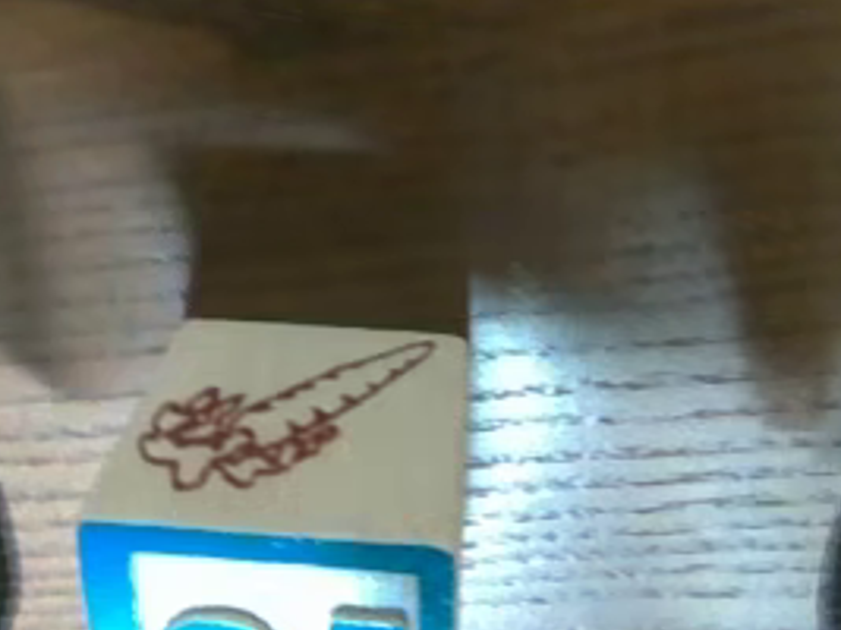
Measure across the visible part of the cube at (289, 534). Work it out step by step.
True span ≈ 2.9 cm
Edge pixels: (80, 526), (458, 542)
Span in the image = sqrt((458 - 80)^2 + (542 - 526)^2) = 378 px
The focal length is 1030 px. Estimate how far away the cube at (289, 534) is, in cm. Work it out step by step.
Depth = focal length * true span / span in the image = 1030 * 2.9 / 378 = 7.9 cm
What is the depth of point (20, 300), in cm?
10.6
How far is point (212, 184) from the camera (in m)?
0.10
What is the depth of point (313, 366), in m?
0.10
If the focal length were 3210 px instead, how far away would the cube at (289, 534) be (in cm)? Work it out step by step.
Depth = focal length * true span / span in the image = 3210 * 2.9 / 378 = 24.6 cm
